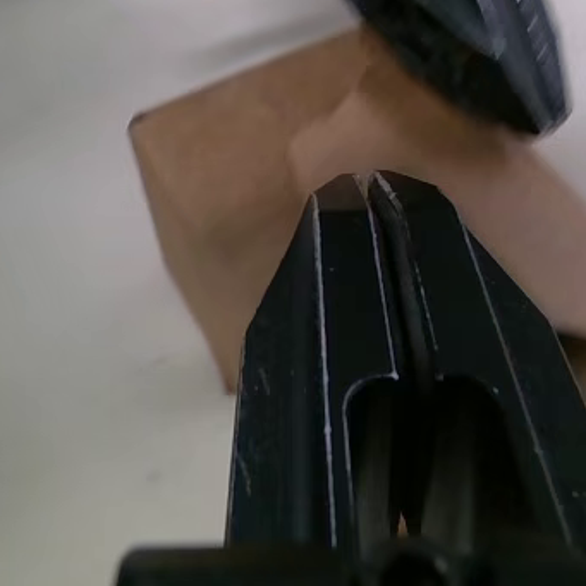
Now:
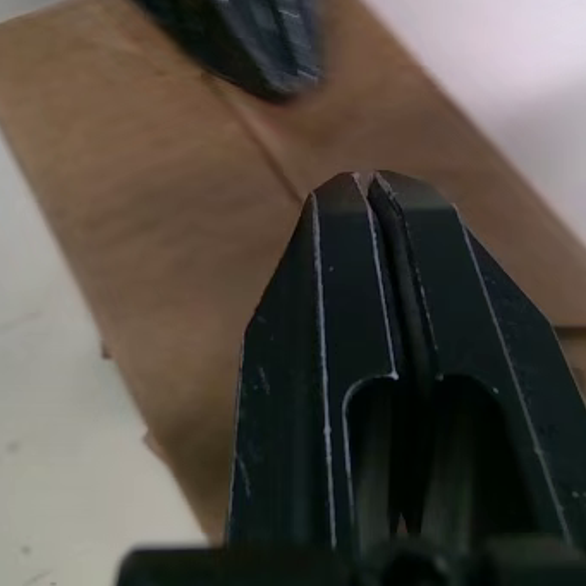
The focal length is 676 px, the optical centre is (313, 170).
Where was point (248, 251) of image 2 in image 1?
hidden
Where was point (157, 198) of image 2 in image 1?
hidden
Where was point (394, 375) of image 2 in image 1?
on the gripper
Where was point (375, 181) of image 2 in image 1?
on the gripper
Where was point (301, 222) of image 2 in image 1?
on the gripper
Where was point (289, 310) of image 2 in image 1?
on the gripper
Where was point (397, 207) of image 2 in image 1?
on the gripper
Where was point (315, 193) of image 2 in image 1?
on the gripper
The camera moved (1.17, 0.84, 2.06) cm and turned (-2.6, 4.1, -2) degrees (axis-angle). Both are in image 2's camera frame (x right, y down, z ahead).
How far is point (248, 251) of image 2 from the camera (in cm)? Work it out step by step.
In image 1: hidden, so can't triangulate
Depth ≈ 10.5 cm
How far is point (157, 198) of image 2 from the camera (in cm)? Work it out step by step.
In image 1: hidden, so can't triangulate
Depth ≈ 10.6 cm
